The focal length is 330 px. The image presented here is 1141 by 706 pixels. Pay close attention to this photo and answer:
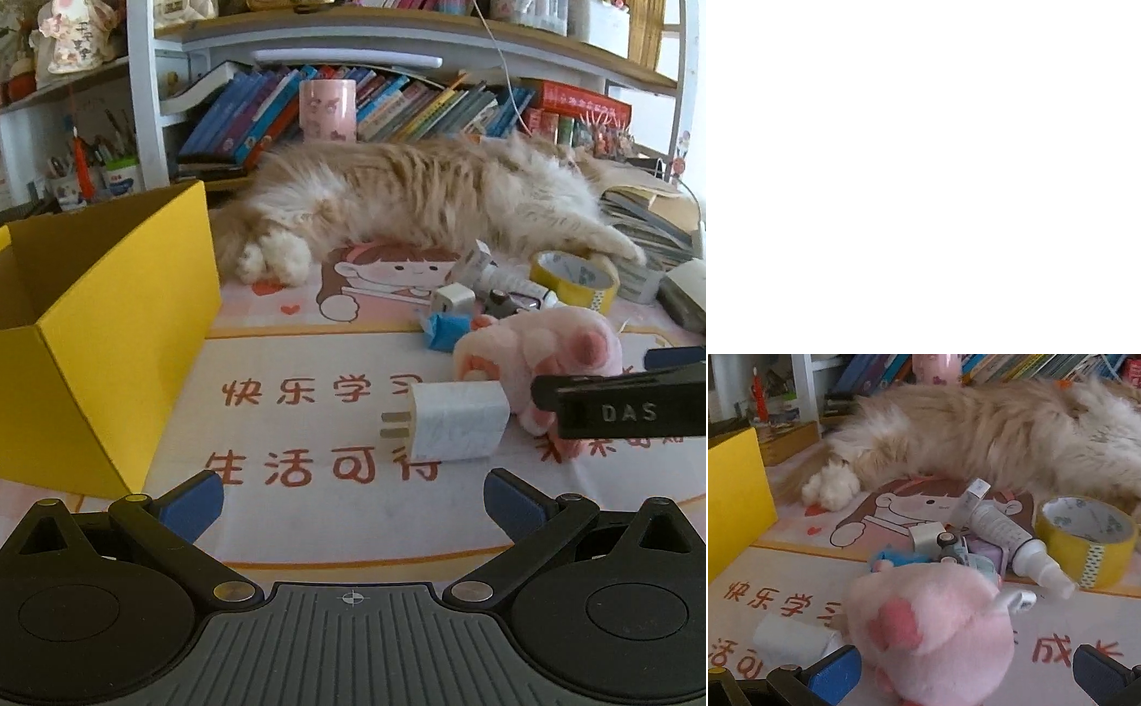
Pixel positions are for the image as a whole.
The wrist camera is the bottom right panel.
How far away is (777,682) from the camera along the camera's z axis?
7.7 centimetres

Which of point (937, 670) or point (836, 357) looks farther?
point (836, 357)

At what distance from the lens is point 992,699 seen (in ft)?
0.546

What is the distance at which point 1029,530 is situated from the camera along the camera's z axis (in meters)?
0.312

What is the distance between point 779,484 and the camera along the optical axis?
1.492 feet

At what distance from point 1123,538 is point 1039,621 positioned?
0.368 ft

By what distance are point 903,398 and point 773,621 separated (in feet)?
1.156

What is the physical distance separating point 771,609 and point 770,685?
190 millimetres

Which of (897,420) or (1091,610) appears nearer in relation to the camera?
(1091,610)

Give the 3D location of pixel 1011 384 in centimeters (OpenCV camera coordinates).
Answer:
(11.2, -20.2, 41.4)

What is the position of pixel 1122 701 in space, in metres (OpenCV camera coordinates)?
(0.046, 0.039, 0.059)

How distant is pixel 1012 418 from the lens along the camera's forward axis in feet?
1.200

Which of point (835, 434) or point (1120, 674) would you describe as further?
point (835, 434)

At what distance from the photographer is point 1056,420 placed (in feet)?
1.142

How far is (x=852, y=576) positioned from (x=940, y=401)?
0.835ft

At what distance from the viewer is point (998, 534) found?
10.26 inches

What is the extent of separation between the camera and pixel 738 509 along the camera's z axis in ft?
1.018
